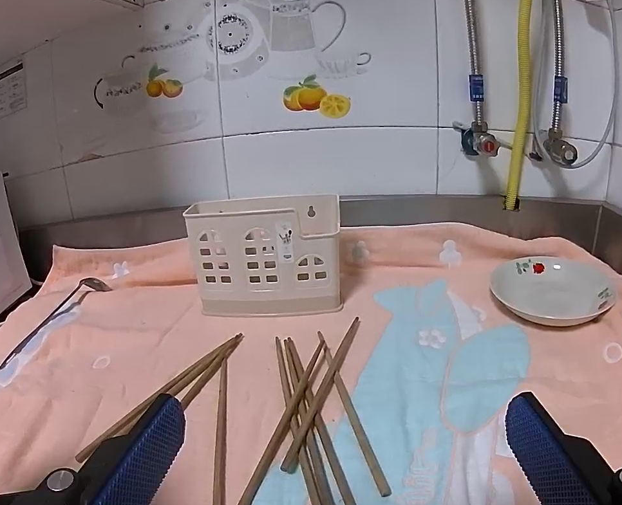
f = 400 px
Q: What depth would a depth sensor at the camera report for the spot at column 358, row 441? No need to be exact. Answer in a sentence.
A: I'd estimate 0.30 meters.
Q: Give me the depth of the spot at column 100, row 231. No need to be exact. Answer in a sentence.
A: It's about 0.65 meters away.
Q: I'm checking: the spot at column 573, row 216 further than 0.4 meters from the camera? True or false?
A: True
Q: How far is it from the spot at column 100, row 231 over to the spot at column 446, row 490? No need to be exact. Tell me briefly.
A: Around 0.66 meters, point to point.
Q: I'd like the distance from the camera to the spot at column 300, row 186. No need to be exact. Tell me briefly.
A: 0.62 meters.
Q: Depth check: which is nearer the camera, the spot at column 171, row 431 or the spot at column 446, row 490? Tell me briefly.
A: the spot at column 171, row 431
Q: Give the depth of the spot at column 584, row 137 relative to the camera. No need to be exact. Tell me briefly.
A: Roughly 0.53 meters.
